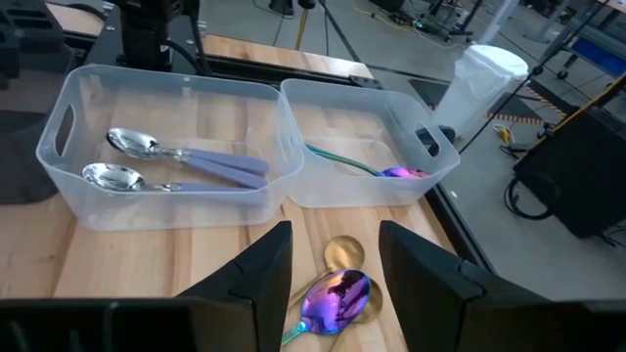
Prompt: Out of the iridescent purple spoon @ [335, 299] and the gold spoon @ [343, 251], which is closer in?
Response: iridescent purple spoon

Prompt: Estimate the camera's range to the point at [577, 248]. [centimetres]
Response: 179

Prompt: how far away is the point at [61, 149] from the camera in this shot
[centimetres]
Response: 25

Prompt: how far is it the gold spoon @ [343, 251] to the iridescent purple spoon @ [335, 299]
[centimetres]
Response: 6

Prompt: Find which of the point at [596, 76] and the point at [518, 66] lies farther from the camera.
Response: point at [596, 76]

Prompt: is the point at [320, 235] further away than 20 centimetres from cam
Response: yes

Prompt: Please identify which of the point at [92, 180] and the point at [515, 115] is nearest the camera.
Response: point at [92, 180]

